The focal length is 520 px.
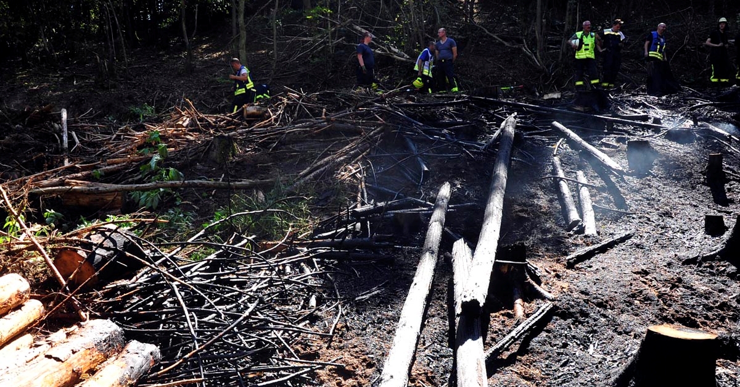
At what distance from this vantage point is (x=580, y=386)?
3.54 metres

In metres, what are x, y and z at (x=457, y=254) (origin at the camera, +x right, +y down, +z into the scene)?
(0.84, 0.59, 5.04)

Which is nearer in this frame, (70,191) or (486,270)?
(486,270)

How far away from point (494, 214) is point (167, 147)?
233 inches

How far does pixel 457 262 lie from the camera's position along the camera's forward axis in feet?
16.0

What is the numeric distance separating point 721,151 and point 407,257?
5.84m

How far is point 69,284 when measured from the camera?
4.09m

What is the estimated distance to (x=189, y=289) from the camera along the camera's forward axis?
168 inches

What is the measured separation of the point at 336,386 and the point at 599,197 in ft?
15.1

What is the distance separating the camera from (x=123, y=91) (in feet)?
46.6

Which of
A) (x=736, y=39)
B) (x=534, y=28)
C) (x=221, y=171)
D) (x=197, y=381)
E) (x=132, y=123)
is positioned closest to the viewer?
(x=197, y=381)

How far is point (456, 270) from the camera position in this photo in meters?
4.77

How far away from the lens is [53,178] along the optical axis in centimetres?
777

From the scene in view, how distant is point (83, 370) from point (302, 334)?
167 cm

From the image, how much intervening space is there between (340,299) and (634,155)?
5498 millimetres

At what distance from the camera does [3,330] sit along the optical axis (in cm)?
311

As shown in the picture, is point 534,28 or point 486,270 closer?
point 486,270

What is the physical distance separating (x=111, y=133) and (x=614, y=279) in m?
9.71

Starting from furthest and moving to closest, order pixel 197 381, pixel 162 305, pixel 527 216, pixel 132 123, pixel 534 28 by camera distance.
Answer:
pixel 534 28
pixel 132 123
pixel 527 216
pixel 162 305
pixel 197 381

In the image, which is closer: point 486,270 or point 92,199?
point 486,270

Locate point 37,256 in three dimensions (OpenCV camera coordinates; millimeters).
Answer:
(-2951, 559, 4641)

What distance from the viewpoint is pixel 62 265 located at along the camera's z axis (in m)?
4.11

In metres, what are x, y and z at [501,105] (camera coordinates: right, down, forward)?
(2.53, -1.69, 10.09)
